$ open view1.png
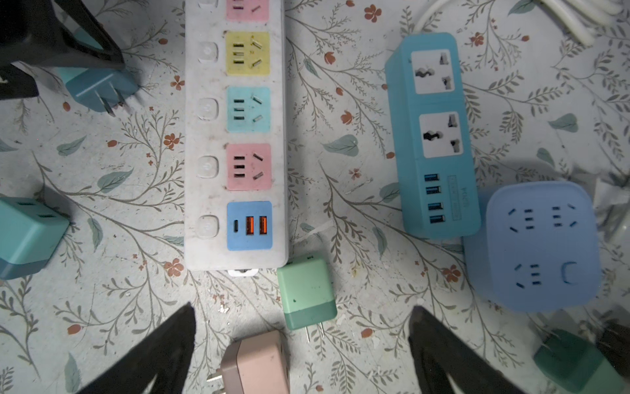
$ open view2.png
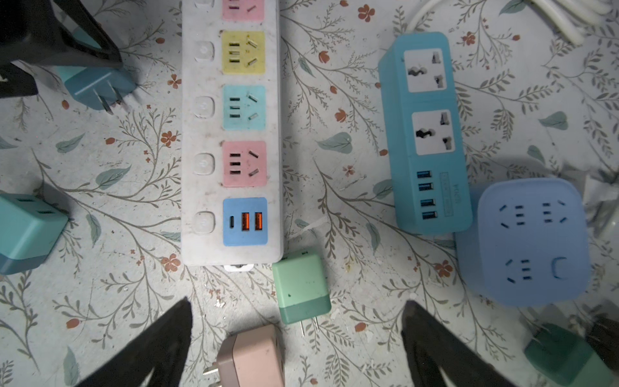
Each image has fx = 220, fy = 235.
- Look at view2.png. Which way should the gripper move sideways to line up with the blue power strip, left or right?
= right
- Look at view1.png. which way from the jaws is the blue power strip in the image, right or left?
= right
